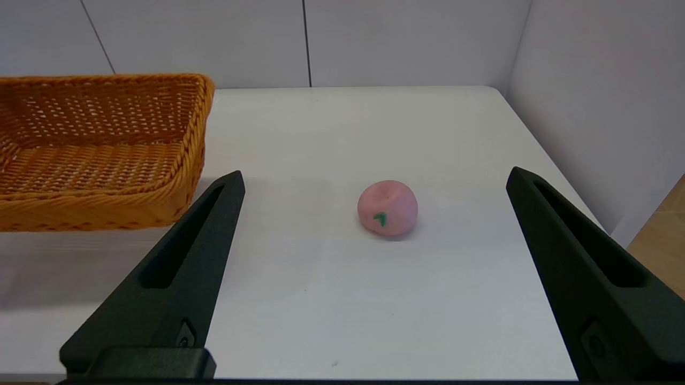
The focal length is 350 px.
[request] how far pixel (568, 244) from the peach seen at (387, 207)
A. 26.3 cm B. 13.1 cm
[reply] A
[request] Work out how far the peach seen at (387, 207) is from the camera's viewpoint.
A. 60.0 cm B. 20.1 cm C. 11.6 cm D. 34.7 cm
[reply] D
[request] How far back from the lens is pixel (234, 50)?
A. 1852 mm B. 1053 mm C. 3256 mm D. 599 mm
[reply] D
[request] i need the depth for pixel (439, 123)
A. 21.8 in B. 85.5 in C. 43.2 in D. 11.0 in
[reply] A
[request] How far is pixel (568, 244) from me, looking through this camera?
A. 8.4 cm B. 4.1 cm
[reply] A
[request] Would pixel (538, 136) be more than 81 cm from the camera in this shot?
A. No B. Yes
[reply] A
